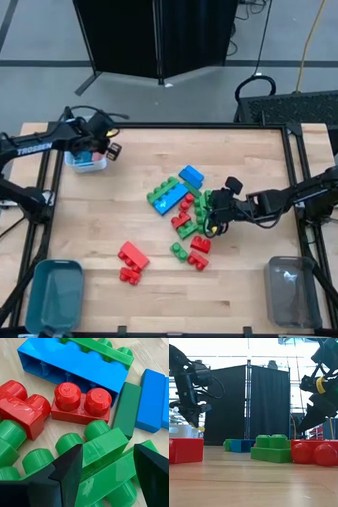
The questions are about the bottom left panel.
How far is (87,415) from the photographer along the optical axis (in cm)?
16.3

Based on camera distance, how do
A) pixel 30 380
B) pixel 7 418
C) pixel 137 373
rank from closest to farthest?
1. pixel 7 418
2. pixel 30 380
3. pixel 137 373

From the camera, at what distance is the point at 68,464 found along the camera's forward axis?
0.07 metres

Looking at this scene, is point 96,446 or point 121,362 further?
point 121,362

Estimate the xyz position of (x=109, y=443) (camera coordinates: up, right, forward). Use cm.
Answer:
(-1.9, 2.3, 13.8)

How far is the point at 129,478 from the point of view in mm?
127

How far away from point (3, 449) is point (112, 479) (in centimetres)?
9.4

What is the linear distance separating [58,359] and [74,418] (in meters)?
0.07

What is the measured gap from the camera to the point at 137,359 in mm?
238

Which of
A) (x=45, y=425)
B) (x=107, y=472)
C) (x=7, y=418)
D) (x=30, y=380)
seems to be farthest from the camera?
(x=30, y=380)

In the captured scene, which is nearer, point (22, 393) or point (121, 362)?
point (22, 393)

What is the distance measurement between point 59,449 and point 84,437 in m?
0.04

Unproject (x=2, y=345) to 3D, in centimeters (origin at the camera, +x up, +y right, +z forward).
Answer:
(10.8, -11.6, 22.2)

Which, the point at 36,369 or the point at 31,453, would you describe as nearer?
the point at 31,453

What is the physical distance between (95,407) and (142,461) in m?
0.08

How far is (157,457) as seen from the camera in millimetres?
79

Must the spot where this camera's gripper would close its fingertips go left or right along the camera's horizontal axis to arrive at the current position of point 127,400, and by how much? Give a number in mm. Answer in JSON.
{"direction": "right", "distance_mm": 35}

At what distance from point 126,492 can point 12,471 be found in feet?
0.32

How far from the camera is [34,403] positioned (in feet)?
0.50

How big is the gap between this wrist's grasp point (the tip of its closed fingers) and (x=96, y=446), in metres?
0.03

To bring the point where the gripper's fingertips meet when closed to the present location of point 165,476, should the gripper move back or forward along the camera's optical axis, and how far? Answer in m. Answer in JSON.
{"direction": "back", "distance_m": 0.044}

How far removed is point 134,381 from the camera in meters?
0.22

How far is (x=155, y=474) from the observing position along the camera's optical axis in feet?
0.24

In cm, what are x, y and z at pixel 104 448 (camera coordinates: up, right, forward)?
(-2.3, 1.8, 13.6)

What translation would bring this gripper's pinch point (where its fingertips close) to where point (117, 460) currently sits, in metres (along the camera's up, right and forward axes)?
(-0.014, 0.011, 0.025)

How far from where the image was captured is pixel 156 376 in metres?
0.20

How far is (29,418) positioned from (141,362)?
0.19m
